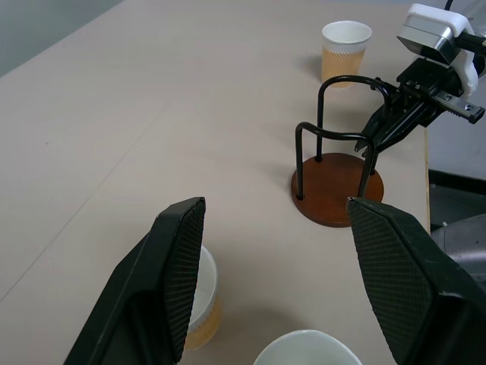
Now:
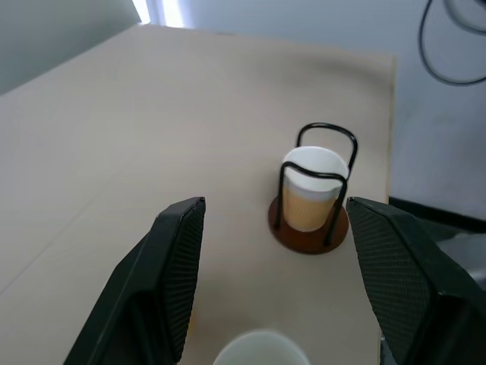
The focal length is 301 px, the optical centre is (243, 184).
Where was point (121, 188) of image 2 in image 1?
[128, 166]
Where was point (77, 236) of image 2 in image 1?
[85, 219]
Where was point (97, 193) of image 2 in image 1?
[103, 172]
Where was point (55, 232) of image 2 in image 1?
[62, 215]
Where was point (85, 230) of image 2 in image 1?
[93, 211]
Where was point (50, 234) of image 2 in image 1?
[57, 218]
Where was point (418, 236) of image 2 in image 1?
on the gripper
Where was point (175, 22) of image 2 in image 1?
out of view
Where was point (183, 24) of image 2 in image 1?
out of view
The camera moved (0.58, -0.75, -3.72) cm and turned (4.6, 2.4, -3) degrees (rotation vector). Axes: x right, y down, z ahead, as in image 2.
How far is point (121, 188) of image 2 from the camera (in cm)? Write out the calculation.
Same point in image 1: (128, 166)
Lens distortion: small
Corrected for the turn = (128, 166) rotated by (-4.6, -2.4, 3) degrees = (114, 184)
Parallax in x = 114 − 121 = -7 px, too small to triangulate
Depth by eye ≈ 44.3 cm
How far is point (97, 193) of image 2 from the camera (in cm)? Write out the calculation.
Same point in image 1: (103, 172)
Lens distortion: small
Corrected for the turn = (103, 172) rotated by (-4.6, -2.4, 3) degrees = (88, 188)
Parallax in x = 88 − 97 = -9 px, too small to triangulate
Depth by eye ≈ 43.9 cm
